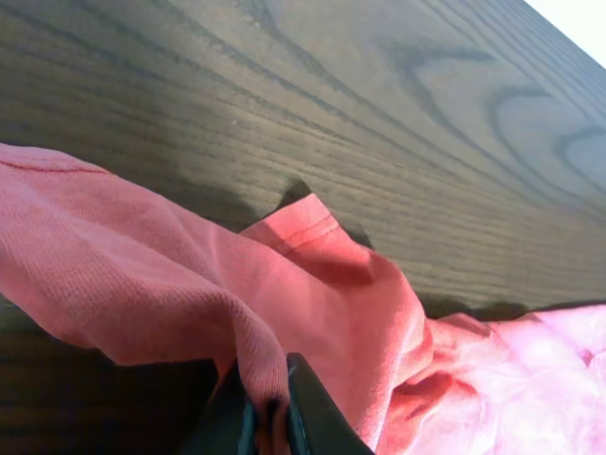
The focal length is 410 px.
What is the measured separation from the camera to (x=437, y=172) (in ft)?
0.866

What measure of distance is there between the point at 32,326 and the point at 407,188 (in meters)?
0.198

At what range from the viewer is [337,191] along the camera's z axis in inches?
8.34

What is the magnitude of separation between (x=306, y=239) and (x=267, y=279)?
0.031 metres

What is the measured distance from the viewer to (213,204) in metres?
0.169

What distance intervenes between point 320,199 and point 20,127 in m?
0.128

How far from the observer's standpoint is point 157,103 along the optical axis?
0.512 feet

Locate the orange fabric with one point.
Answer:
(116, 278)

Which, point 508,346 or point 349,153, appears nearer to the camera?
point 349,153

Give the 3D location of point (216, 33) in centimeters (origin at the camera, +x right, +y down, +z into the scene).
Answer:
(-3.7, -8.3, 17.3)

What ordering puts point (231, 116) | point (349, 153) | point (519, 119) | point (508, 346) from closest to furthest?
point (231, 116) < point (349, 153) < point (508, 346) < point (519, 119)

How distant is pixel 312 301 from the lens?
187 mm

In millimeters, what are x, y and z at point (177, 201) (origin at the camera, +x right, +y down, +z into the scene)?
(-50, -10, 159)

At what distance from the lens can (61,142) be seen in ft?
0.442

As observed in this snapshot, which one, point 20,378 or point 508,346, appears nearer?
point 20,378

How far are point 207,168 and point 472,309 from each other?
0.671ft

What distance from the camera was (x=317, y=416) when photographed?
6.4cm

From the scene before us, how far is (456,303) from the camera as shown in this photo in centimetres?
27.0
